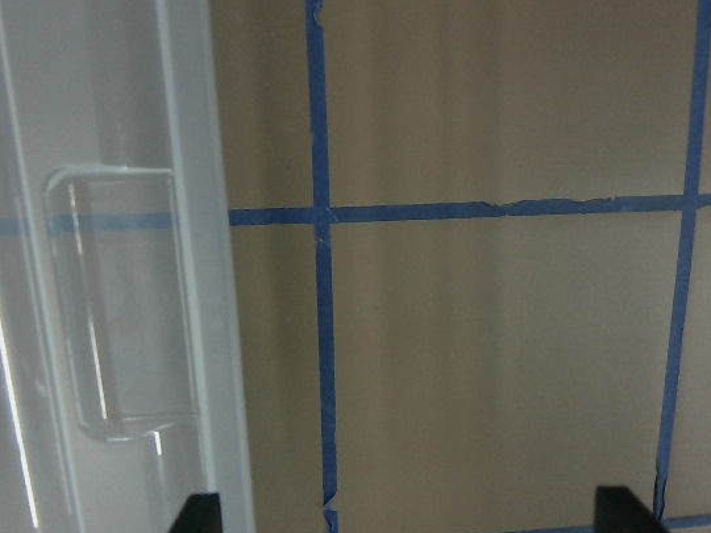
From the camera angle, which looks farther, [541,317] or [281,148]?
[541,317]

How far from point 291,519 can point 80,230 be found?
0.776 feet

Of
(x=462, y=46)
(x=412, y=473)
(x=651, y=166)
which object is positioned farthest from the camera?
(x=412, y=473)

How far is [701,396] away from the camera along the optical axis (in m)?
0.43

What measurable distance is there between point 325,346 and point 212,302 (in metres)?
0.22

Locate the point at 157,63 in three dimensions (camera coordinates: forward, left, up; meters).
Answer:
(0.350, 0.112, 0.115)

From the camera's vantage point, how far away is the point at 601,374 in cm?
41.9

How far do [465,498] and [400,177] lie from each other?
23.2cm

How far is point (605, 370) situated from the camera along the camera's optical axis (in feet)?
1.37

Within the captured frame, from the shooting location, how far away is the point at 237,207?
37.2 centimetres

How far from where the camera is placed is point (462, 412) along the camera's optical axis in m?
0.42

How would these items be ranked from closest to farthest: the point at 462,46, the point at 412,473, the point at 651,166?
the point at 462,46, the point at 651,166, the point at 412,473

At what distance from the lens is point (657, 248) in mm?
402

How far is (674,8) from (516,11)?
0.322 ft

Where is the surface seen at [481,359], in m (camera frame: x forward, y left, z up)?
(0.408, -0.084, -0.063)

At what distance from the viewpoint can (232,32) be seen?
0.35 m

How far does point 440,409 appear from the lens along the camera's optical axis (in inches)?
16.28

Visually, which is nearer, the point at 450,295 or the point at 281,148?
the point at 281,148

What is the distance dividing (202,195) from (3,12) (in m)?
0.25

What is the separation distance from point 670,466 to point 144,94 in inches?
17.18

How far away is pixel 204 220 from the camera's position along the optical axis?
181 mm

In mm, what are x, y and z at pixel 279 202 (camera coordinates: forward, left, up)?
(374, 46, 39)

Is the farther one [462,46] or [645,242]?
[645,242]
